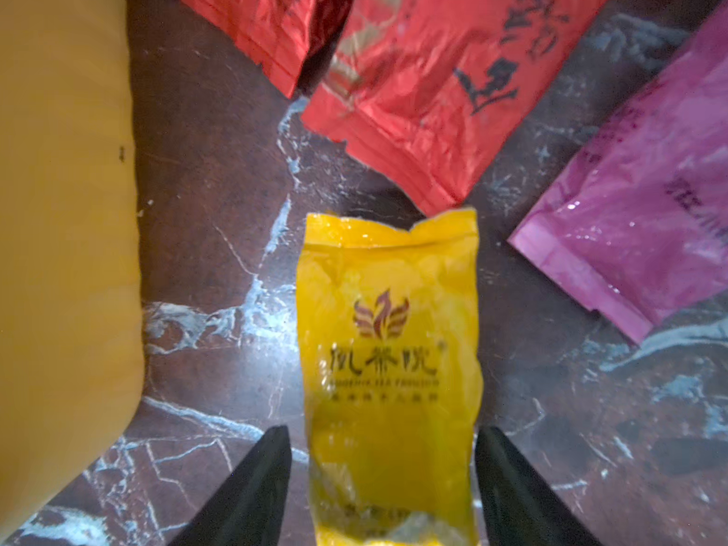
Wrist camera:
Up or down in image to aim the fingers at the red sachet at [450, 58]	up
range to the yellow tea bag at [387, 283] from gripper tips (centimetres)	5
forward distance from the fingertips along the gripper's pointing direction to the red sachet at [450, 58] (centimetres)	3
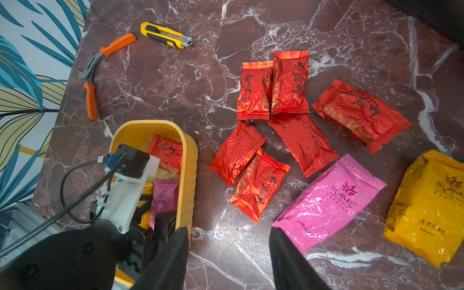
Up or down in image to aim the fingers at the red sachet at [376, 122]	up
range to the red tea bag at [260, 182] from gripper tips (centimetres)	16
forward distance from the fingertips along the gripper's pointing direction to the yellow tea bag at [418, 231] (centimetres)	6
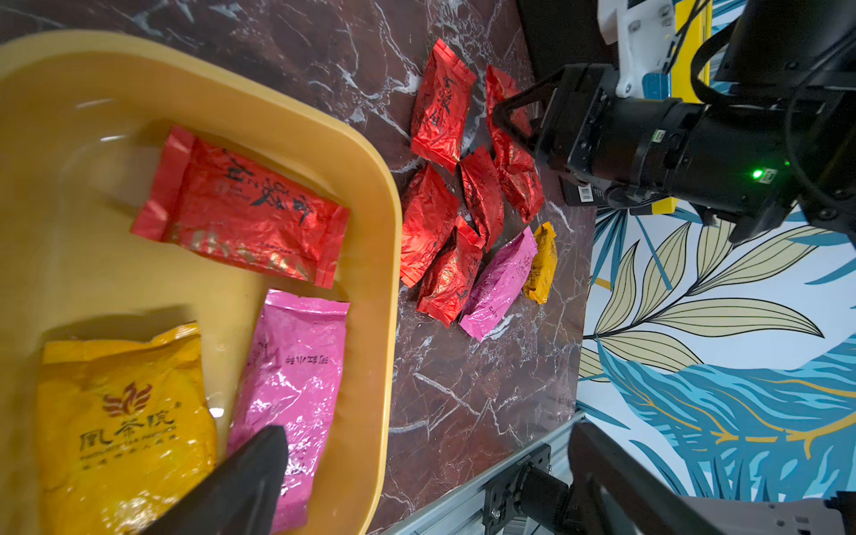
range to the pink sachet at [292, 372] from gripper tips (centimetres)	12
